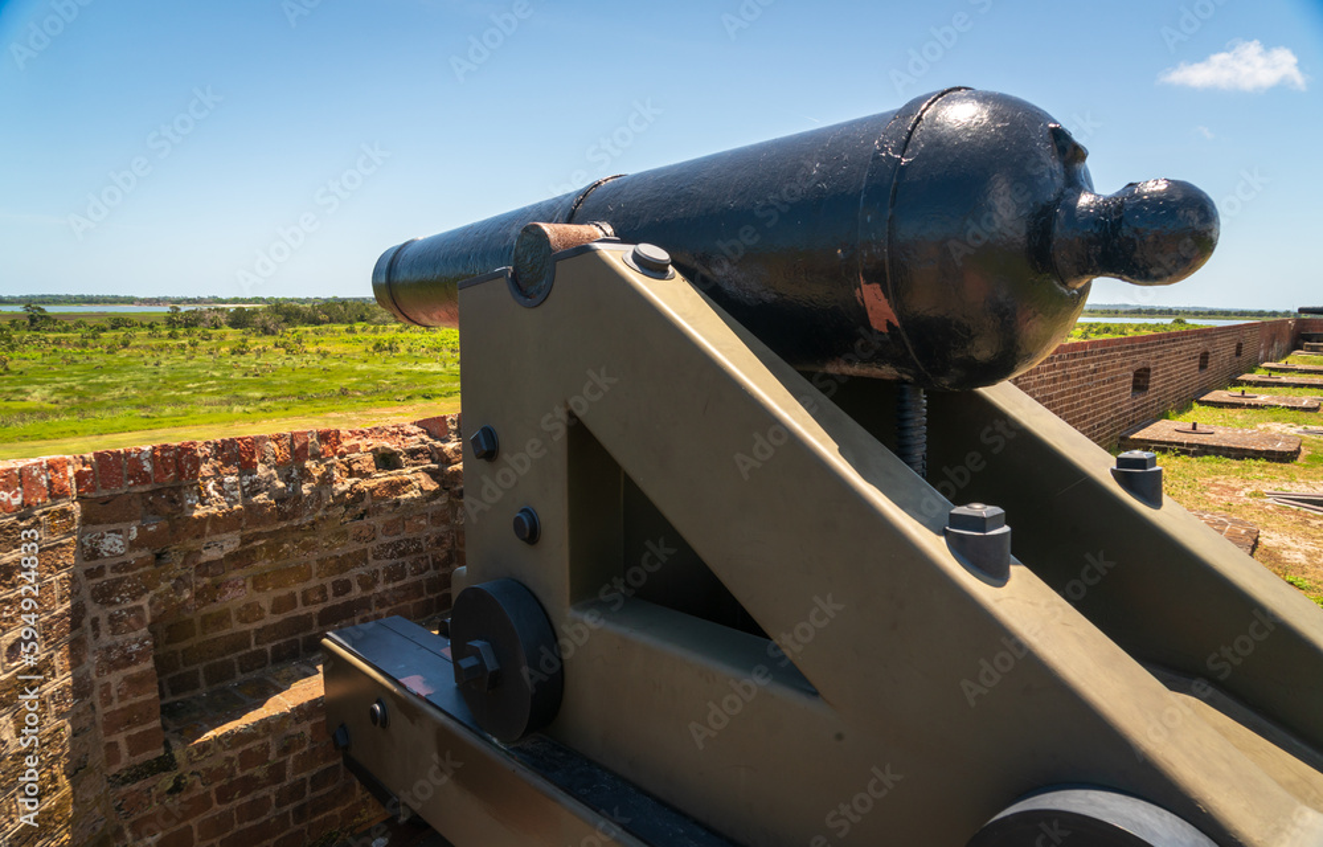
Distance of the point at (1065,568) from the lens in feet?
8.7 feet.
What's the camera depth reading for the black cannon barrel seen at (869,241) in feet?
6.8 feet.
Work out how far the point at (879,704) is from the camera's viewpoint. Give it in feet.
5.9 feet.
